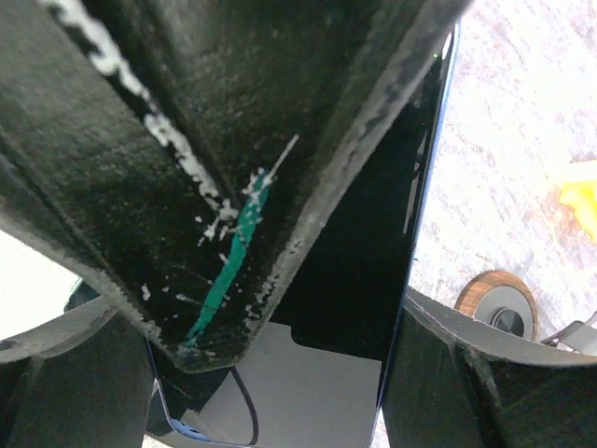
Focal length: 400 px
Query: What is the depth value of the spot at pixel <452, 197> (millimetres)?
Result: 340 mm.
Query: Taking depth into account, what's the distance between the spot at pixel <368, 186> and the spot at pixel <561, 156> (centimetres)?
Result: 39.1 cm.
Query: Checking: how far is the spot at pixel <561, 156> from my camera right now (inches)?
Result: 15.6 in.
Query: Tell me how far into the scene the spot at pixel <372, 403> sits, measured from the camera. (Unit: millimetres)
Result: 121 mm.
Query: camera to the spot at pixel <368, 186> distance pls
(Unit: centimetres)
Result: 8.6 cm.
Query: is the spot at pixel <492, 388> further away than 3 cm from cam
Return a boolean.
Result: True
